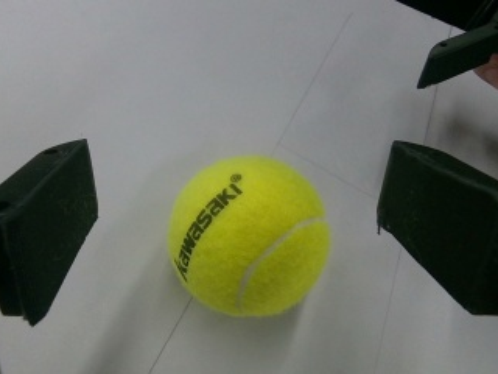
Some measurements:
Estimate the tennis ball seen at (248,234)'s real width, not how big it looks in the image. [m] 0.062 meters
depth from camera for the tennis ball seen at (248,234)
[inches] It's 4.5 inches away.
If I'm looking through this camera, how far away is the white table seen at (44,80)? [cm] It's roughly 20.6 centimeters from the lens.
